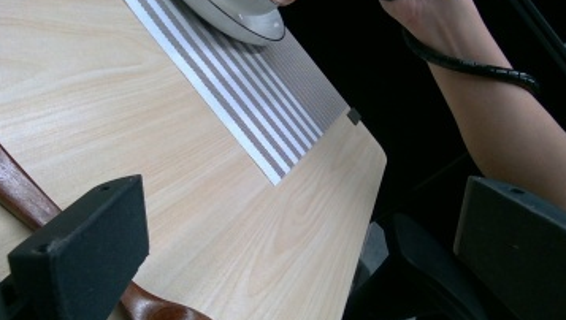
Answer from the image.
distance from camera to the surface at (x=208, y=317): 16cm.
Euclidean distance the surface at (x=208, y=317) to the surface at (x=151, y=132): 12cm.
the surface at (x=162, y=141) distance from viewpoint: 21cm.
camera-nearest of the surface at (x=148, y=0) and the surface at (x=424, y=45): The surface at (x=148, y=0).
